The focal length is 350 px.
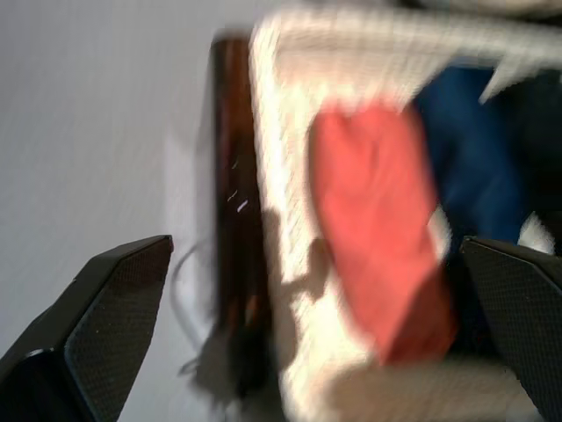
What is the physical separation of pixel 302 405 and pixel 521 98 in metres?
0.366

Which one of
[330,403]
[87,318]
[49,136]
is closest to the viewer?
[87,318]

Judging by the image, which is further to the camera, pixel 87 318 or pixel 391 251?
pixel 391 251

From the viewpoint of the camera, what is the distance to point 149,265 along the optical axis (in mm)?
94

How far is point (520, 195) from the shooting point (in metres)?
0.331

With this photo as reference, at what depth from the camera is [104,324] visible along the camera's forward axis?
0.075 metres

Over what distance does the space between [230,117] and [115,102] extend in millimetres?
140

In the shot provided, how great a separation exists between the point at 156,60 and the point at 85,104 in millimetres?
90

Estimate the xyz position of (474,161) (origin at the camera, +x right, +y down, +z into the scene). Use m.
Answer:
(0.185, -0.053, 0.323)

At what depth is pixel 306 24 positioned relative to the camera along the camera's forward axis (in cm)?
28.2

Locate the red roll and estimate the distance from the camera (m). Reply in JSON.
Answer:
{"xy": [378, 229], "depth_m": 0.294}

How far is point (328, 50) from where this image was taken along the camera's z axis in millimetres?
307

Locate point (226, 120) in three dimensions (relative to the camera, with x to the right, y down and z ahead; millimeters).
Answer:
(-50, -90, 322)

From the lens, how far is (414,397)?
0.860ft

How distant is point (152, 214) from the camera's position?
1.143 feet

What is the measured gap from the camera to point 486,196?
12.63 inches

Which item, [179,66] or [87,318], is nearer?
[87,318]

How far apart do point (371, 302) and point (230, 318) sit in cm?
12.7
